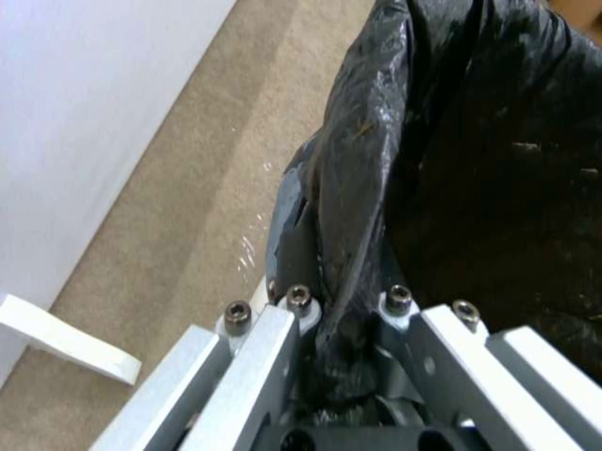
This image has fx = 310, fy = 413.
**Question:** What is the distance between the camera and pixel 69,259?
**Answer:** 43.5 centimeters

**Question:** Pixel 183,255 vs pixel 39,300: how much deeper into the scene is the first?
**Answer:** 12.0 centimeters

**Question:** From the camera, how far is pixel 118,65?
**Answer:** 41.8 centimeters

